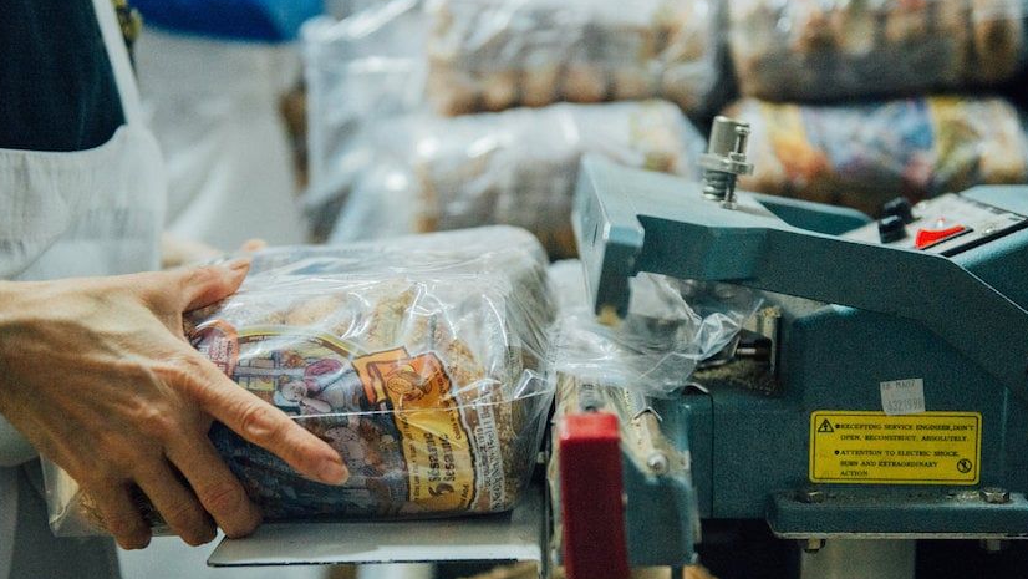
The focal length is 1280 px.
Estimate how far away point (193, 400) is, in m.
0.67
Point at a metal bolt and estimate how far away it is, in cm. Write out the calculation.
Position in the image: (724, 160)
Opposite edges: (717, 201), (732, 120)
Apparent size = √((732 - 717)² + (201 - 120)²) = 82 px
True size ≈ 5.0 cm
Depth = focal length · true size / apparent size = 1280 · 5.0 / 82 = 78.0 cm
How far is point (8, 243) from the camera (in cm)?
76.2
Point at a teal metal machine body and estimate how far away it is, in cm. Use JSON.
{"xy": [884, 341], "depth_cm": 69.3}
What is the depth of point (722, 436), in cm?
70.7
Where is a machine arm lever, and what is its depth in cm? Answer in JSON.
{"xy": [803, 269], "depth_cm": 66.9}
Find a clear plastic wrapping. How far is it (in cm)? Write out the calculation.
Position in the image: (387, 374)
Opposite edges: (51, 496), (548, 335)
Apparent size = √((548 - 51)² + (496 - 335)²) = 522 px
True size ≈ 28.5 cm
Depth = focal length · true size / apparent size = 1280 · 28.5 / 522 = 69.9 cm
